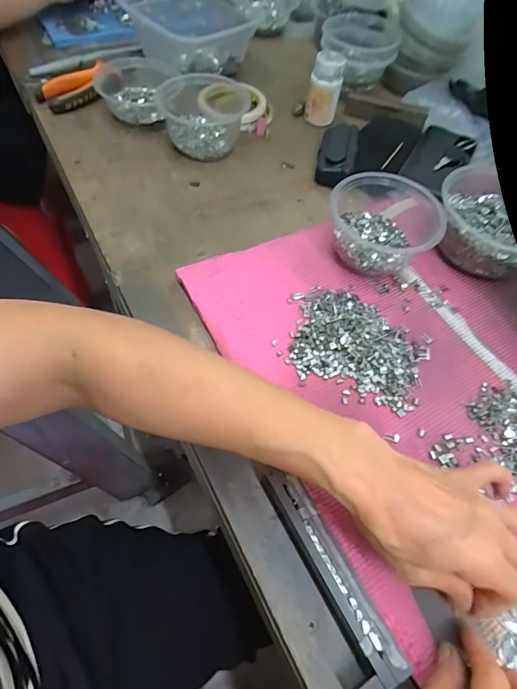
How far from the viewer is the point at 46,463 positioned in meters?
1.06

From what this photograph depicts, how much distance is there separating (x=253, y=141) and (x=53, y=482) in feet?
2.36

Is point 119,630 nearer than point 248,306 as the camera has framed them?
No

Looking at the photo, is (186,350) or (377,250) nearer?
(186,350)

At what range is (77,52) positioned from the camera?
60.6 centimetres

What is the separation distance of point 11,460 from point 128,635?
70.4cm

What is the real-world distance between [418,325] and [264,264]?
0.559 feet

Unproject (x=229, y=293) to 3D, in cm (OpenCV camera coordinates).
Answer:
(-2.9, -5.1, 41.8)

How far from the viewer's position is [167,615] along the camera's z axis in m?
0.50

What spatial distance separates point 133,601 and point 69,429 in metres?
0.32

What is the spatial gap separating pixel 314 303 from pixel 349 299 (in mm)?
37

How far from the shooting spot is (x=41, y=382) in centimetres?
25.3

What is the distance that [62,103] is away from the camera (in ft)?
1.82

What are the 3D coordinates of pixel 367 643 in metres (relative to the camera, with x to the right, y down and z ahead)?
(0.068, 0.187, 0.263)

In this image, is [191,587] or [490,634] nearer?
[490,634]

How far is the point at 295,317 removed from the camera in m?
0.42

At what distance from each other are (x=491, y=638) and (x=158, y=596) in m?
0.37

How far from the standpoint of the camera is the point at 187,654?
491 mm

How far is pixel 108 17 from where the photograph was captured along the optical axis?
0.70 meters

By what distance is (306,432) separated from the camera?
0.852 ft

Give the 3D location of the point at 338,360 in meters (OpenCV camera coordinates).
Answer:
(0.074, 0.015, 0.388)

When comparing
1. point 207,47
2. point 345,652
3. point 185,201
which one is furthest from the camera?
point 207,47

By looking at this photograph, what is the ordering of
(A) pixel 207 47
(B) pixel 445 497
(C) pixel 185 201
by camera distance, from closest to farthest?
1. (B) pixel 445 497
2. (C) pixel 185 201
3. (A) pixel 207 47
